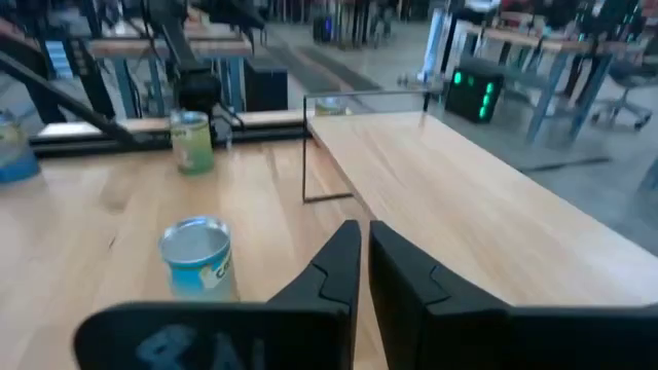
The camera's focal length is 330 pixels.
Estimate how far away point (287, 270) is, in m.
0.426
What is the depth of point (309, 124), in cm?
47.0
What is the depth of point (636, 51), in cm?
323.5
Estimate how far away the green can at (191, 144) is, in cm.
58.7
